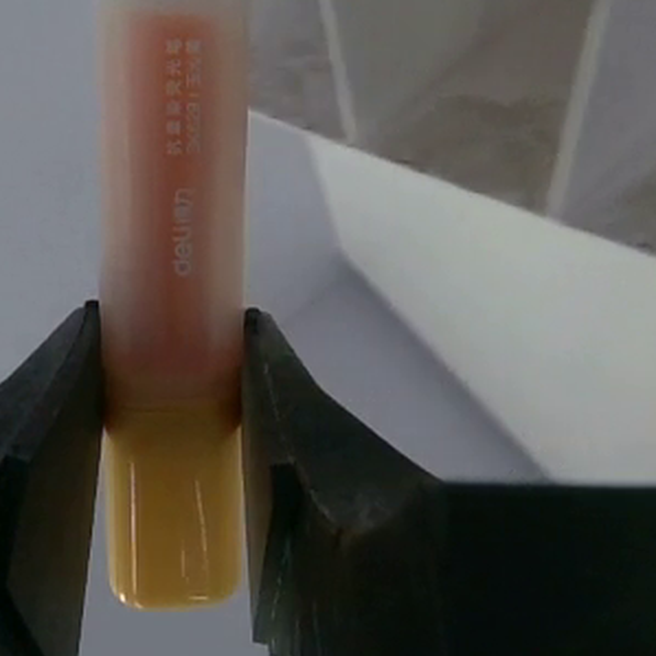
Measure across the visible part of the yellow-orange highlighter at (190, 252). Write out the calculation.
Physical size ≈ 2.2 cm
Edge pixels: (104, 252), (242, 252)
Size in the image = 242 - 104 = 138 px
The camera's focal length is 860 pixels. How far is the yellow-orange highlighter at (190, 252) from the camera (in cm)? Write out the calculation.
Distance from the camera = focal length · physical size / size in the image = 860 · 2.2 / 138 = 13.7 cm
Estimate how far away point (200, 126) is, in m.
0.129
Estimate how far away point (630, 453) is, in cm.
56.7
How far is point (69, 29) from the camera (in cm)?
53.7
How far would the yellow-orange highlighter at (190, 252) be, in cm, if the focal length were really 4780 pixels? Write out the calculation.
Distance from the camera = focal length · physical size / size in the image = 4780 · 2.2 / 138 = 76.2 cm
